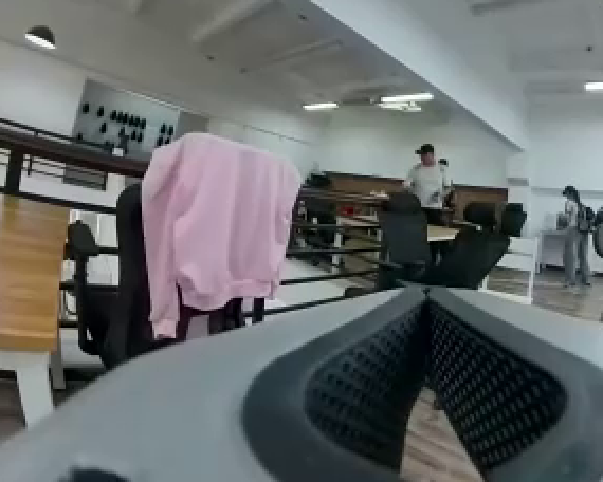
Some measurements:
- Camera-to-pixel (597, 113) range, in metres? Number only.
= 3.57
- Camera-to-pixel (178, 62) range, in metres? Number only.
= 6.19
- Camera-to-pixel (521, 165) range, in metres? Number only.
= 4.75
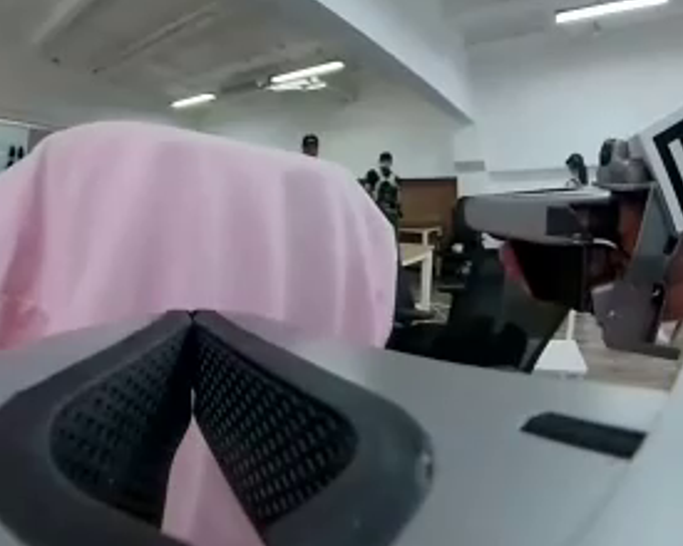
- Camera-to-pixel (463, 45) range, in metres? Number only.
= 4.83
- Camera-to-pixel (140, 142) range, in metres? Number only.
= 0.15
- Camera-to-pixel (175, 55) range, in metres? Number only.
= 4.93
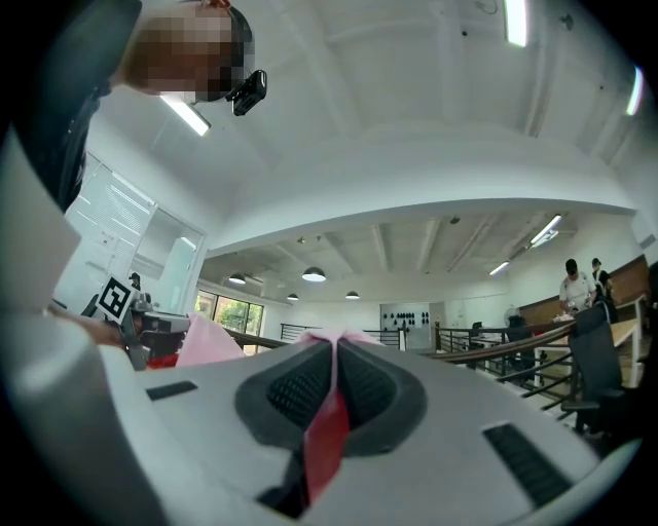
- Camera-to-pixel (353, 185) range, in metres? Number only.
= 1.64
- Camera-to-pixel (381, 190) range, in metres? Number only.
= 1.45
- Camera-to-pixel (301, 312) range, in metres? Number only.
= 6.93
